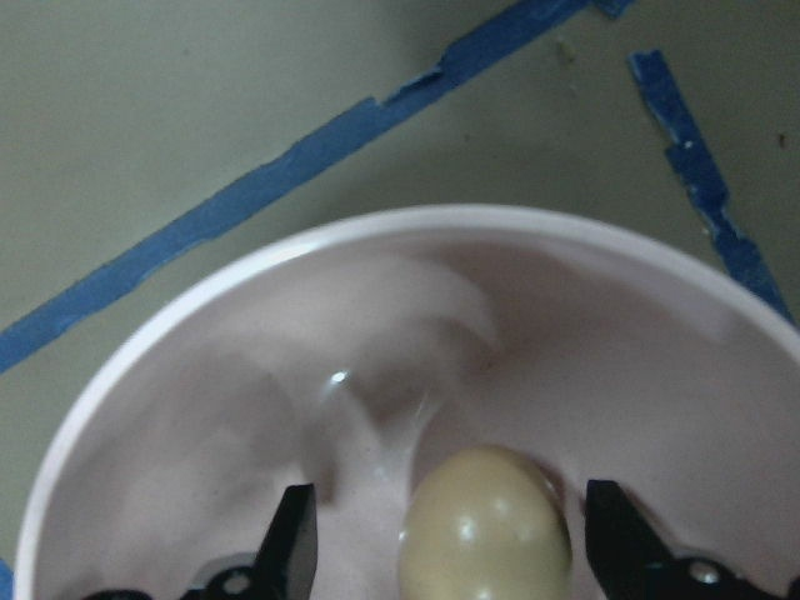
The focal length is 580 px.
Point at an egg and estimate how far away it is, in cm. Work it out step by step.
Location: (484, 536)
Opposite edges: (404, 523), (563, 523)
Size in pixels = 563 - 404 = 159 px
Real size ≈ 3.9 cm
Depth = focal length · real size / size in pixels = 580 · 3.9 / 159 = 14.2 cm
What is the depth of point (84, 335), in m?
0.163
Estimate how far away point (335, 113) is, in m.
0.151
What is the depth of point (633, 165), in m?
0.152
